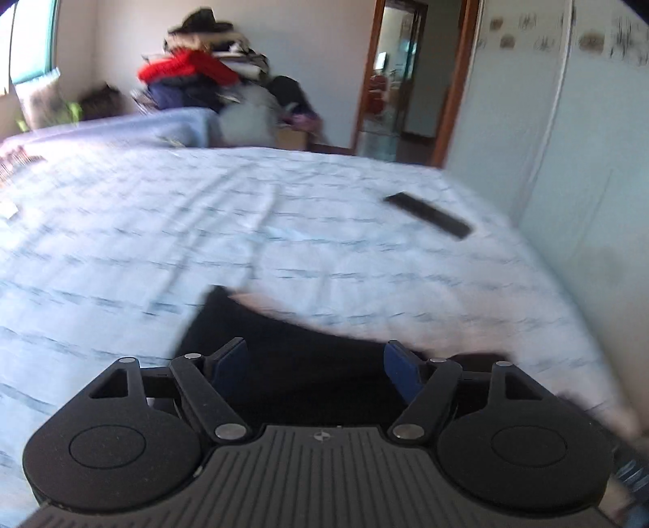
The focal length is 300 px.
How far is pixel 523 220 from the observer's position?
0.79 meters

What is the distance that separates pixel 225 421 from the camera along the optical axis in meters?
0.06

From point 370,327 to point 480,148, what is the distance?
1173mm

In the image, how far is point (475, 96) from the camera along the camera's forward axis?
1.09 metres

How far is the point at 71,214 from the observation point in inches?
14.58

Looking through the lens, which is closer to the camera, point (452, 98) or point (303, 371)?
point (303, 371)

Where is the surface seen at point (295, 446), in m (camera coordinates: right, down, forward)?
(-0.005, 0.036, 0.055)

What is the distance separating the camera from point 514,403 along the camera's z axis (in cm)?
6.2

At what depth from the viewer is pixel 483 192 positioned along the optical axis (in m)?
1.06

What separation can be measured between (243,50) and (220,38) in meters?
0.21

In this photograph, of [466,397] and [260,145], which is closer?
[466,397]

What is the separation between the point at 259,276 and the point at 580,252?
74.5 centimetres

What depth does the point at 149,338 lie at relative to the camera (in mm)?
234

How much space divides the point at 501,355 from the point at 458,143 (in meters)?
1.35

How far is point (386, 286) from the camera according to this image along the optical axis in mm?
326

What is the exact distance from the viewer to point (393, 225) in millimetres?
435

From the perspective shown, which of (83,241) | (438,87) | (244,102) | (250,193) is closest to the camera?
(83,241)

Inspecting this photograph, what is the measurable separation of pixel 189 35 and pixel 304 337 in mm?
2238

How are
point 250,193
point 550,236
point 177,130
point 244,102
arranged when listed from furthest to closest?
point 244,102, point 177,130, point 550,236, point 250,193

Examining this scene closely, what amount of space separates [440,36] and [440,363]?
13.471ft

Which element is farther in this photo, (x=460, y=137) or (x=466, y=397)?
(x=460, y=137)

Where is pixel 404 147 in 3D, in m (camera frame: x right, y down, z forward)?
(1.038, -1.551, 3.462)

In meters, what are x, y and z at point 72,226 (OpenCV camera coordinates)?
(-0.385, -0.069, 0.345)
